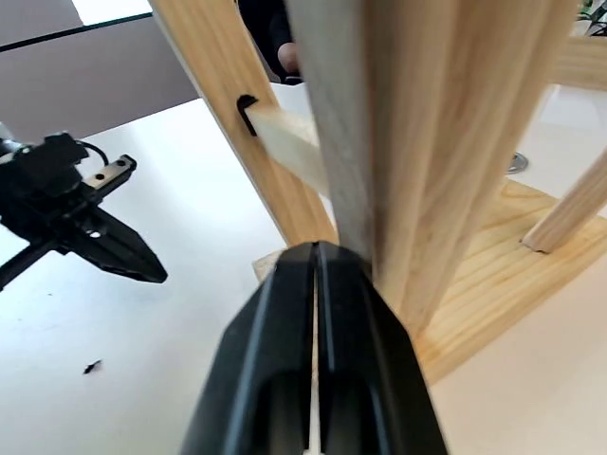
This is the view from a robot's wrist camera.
Input: Hey, which is nearer the camera, pixel x=81, y=387 or pixel x=239, y=326?
Output: Pixel x=239, y=326.
Input: What is the distance between the camera and pixel x=45, y=310 (metres)?
Output: Around 0.260 metres.
Input: What's the range from the camera to pixel x=472, y=95 (metres)?
Output: Around 0.067 metres.
Input: What's the z-distance of pixel x=81, y=297 from the camera (metres)?
Output: Around 0.266 metres.
Input: distance from pixel x=239, y=326 to pixel x=472, y=95 (metres)?
Output: Around 0.076 metres.
Input: What depth does the camera see pixel x=508, y=309 at (metres)?
Output: Around 0.191 metres.
Input: What's the z-distance of pixel x=268, y=189 from the camera (metres)?
Output: Around 0.164 metres.
Input: how far is it pixel x=508, y=309 to pixel x=81, y=387
Use metres.
Output: Around 0.295 metres.
